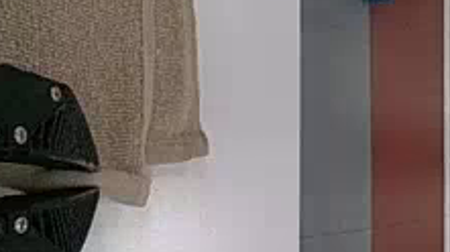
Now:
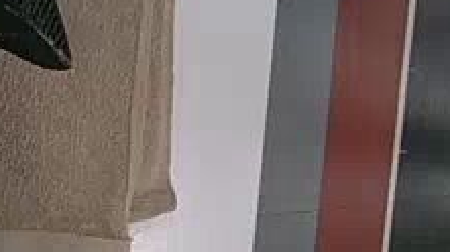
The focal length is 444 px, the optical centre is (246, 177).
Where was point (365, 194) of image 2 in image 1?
[419, 207]
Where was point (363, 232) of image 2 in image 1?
[422, 248]
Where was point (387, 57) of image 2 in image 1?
[427, 66]
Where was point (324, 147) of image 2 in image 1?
[371, 161]
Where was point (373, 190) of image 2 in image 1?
[428, 203]
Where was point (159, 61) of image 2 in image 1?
[175, 8]
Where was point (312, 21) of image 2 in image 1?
[344, 35]
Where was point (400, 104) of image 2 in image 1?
[446, 112]
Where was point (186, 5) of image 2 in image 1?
out of view
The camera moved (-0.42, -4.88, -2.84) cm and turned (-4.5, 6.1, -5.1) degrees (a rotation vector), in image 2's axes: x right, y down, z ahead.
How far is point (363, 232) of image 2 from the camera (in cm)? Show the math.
Same point in image 1: (422, 248)
Lens distortion: small
Without the rotation = (422, 248) rotated by (4.5, -6.1, 5.1) degrees = (363, 223)
Parallax in y = 223 - 232 = -9 px, too small to triangulate
Depth by eye ~ 249.8 cm
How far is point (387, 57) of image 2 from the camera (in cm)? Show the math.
Same point in image 1: (427, 66)
Lens distortion: small
Without the rotation = (427, 66) rotated by (4.5, -6.1, 5.1) degrees = (388, 48)
Parallax in y = 48 - 57 = -9 px, too small to triangulate
Depth by eye ~ 248.6 cm
